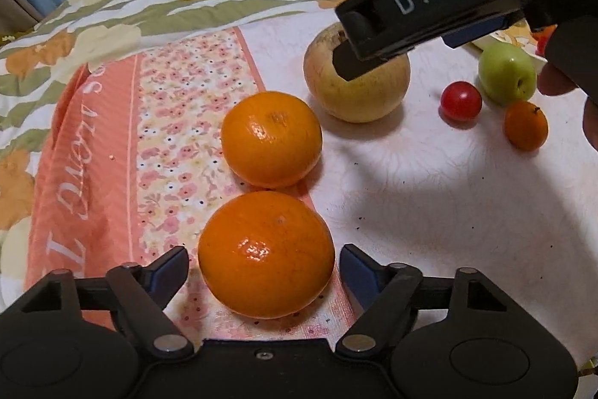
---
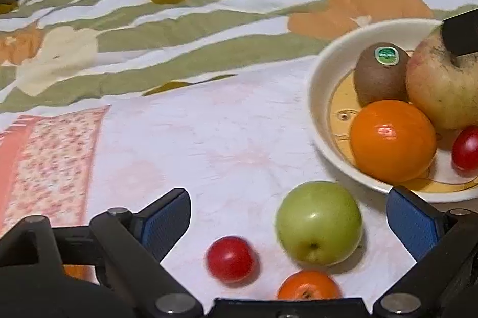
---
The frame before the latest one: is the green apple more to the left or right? right
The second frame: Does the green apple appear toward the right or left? right
